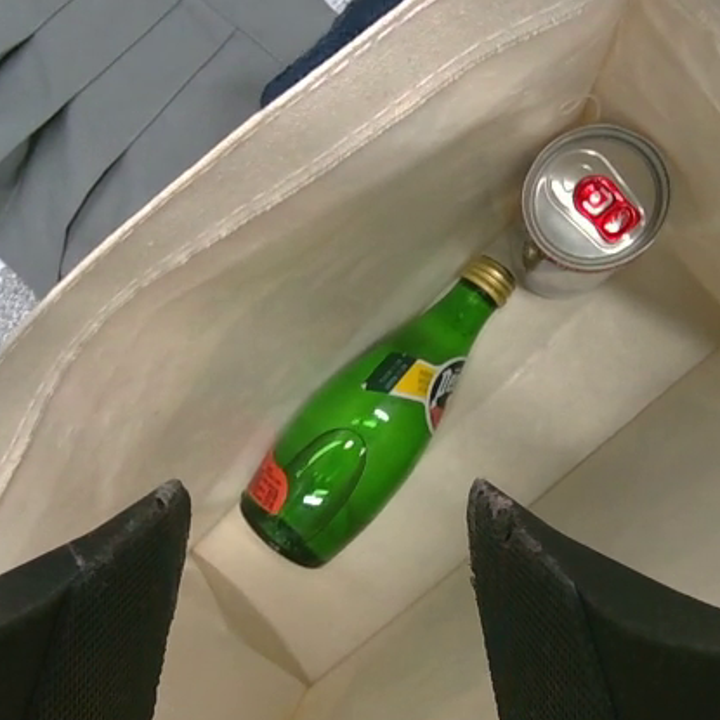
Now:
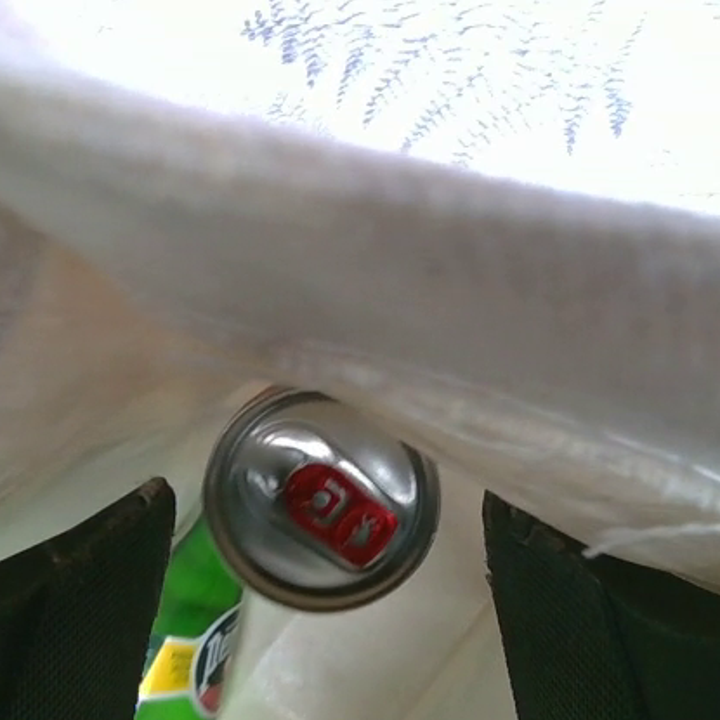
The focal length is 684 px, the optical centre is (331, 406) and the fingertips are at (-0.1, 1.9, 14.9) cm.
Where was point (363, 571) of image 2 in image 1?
[612, 248]
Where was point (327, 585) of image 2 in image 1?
[588, 256]
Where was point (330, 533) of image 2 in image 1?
[597, 220]
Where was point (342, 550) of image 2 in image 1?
[601, 231]
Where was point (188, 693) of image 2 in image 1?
[424, 402]
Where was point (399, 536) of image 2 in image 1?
[638, 230]
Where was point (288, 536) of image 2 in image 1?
[569, 218]
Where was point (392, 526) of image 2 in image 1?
[635, 221]
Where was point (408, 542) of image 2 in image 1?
[642, 235]
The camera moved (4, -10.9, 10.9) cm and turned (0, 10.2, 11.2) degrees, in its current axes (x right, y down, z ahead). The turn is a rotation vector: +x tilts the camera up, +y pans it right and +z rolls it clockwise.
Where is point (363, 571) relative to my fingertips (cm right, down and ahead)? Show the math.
Same point in image 1: (612, 248)
Lens distortion: small
With the camera's turn undone = (612, 248) rotated by (0, -10.2, -11.2) degrees = (445, 218)
Parallax in y = 218 − 571 = -353 px
Pixels from centre = 218 − 406 = -188 px
Depth = (focal length × move down − pixels from centre × move ahead) / parallax = (684 × (-10.9) − (-188) × 10.9) / (-353) = (-7455.6 − (-2049.2)) / (-353) = -5406.4 / (-353) = 15.3 cm
Right of the camera = (x − centre x) × depth / focal length = (363 − 331) × 15.3 / 684 = 0.7 cm
Down from the camera = (y − centre y) × depth / focal length = (571 − 406) × 15.3 / 684 = 3.7 cm
From the fingertips = (right, down, depth) − fingertips = (0.7, 3.7, 15.3) − (-0.1, 1.9, 14.9) = (0.8, 1.8, 0.4) cm
If I closed now, would that point be between the fingertips? maybe
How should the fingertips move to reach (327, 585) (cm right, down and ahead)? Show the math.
Same point in image 1: (588, 256)
Lens distortion: small
With the camera's turn undone = (588, 256) rotated by (0, -10.2, -11.2) degrees = (425, 229)
Parallax in y = 229 − 585 = -356 px
Pixels from centre = 229 − 406 = -177 px
Depth = (focal length × move down − pixels from centre × move ahead) / parallax = (684 × (-10.9) − (-177) × 10.9) / (-356) = (-7455.6 − (-1929.3)) / (-356) = -5526.3 / (-356) = 15.5 cm
Right of the camera = (x − centre x) × depth / focal length = (327 − 331) × 15.5 / 684 = -0.1 cm
Down from the camera = (y − centre y) × depth / focal length = (585 − 406) × 15.5 / 684 = 4.1 cm
From the fingertips = (right, down, depth) − fingertips = (-0.1, 4.1, 15.5) − (-0.1, 1.9, 14.9) = (0.0, 2.2, 0.6) cm
If I closed now, would that point be between the fingertips? no
